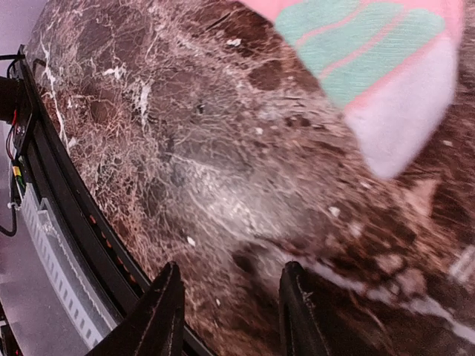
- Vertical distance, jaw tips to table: 30 millimetres
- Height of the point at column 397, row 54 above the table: 17 millimetres
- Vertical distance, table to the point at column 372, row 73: 17 millimetres
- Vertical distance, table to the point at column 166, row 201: 0 millimetres
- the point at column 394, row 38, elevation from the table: 17 millimetres
